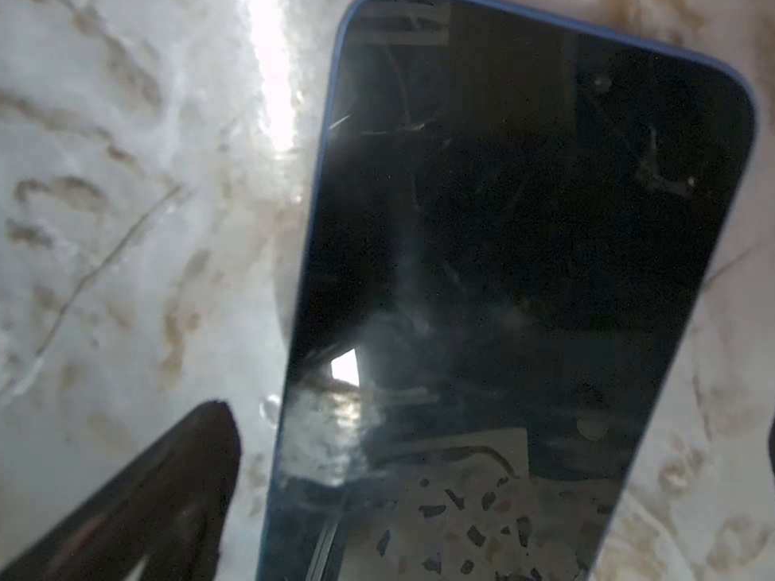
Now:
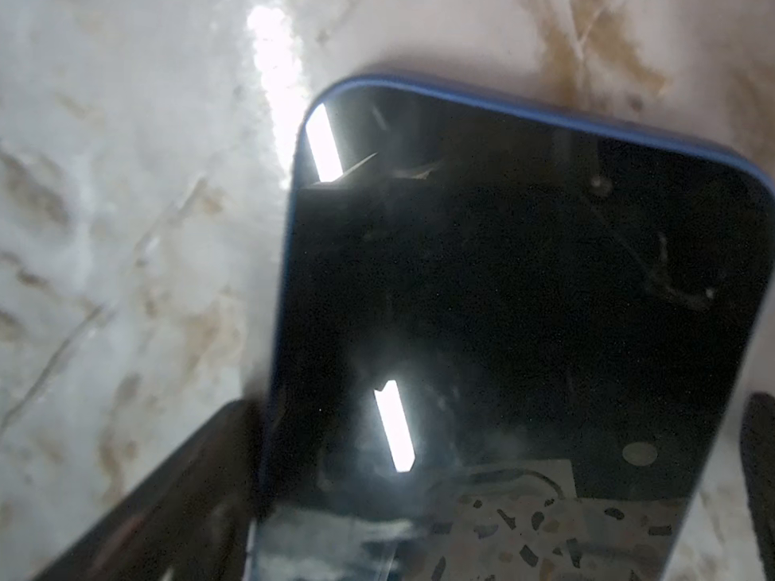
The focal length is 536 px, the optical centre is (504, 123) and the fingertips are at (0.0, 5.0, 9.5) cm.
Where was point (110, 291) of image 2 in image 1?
[191, 171]
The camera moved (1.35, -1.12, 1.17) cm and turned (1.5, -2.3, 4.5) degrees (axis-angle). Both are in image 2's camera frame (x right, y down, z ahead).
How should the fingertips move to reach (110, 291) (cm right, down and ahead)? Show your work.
Same point in image 1: (191, 171)
Lens distortion: small
With the camera's turn undone = (191, 171) rotated by (-1.5, 2.3, -4.5) degrees = (223, 207)
Disparity in x = 223 - 110 = 113 px
Pixels from centre = 223 - 504 = -281 px
Depth = (focal length * move right - pixels from centre * move ahead) / disparity = (536 * 1.35 - (-281) * 1.17) / 113 = (723.6 - (-328.77)) / 113 = 1052.37 / 113 = 9.3 cm
Right of the camera: about -6.8 cm
Down from the camera: about 2.7 cm
Offset = (right, down, depth) - fingertips = (-6.8, 2.7, 9.3) - (0.0, 5.0, 9.5) = (-6.8, -2.3, -0.2) cm
Between the fingers? no
